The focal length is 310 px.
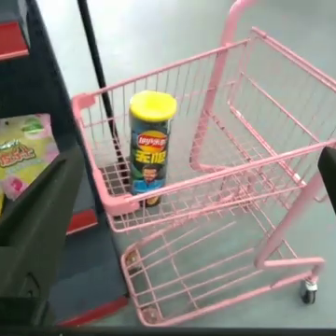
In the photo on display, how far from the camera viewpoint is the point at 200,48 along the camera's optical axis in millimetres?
2210

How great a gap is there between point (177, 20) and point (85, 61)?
0.903 metres

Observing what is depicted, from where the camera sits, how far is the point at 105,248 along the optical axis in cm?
106.8

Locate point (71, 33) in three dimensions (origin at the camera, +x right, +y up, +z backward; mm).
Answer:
(-696, 968, -2228)

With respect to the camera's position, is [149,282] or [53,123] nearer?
[53,123]

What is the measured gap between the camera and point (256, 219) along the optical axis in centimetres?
123.5

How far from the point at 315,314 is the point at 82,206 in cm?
90.1

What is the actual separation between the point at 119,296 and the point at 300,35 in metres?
2.448

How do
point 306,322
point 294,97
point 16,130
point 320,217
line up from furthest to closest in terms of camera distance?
point 294,97
point 320,217
point 306,322
point 16,130

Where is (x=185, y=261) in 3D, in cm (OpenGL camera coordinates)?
(6.6, -35.6, -116.3)

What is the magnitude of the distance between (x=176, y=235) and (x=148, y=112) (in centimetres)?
85.8

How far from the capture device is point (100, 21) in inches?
95.00

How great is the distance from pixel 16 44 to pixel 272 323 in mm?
1076

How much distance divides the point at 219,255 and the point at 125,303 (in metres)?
0.402

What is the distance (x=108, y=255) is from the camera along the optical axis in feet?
3.451

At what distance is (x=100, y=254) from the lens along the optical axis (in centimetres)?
105.3

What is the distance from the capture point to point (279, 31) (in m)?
2.515

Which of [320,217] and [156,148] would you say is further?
[320,217]

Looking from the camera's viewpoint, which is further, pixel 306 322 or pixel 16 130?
pixel 306 322

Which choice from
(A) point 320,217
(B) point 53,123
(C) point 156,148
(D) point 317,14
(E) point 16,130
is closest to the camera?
(C) point 156,148

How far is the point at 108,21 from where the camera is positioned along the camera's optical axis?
7.928 ft

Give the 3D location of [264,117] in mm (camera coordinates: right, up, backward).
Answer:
(576, 297, -1813)

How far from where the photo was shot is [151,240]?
1175mm
